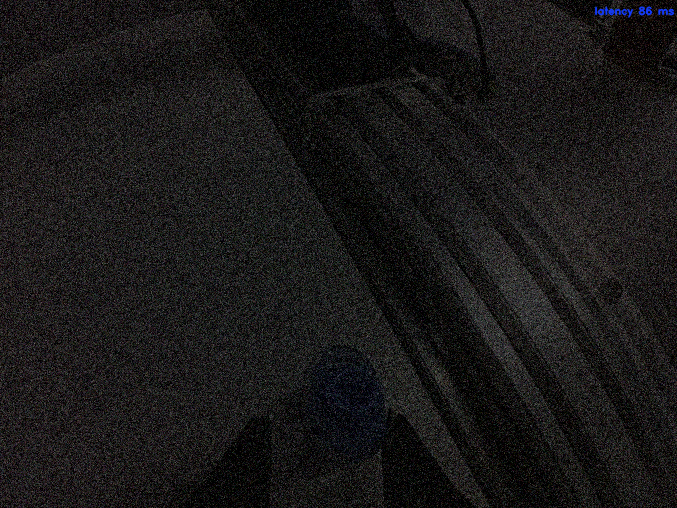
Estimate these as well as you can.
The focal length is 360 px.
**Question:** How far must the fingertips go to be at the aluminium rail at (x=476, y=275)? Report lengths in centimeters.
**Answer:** 8.5

